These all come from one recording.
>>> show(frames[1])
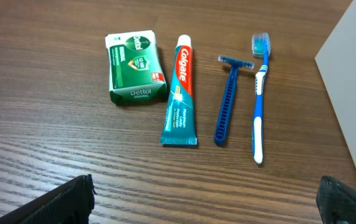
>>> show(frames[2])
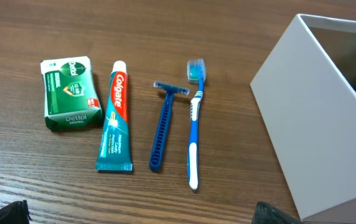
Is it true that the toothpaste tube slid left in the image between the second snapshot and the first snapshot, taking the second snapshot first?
no
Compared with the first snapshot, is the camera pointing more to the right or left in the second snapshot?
right
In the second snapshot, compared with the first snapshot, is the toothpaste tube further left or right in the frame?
left
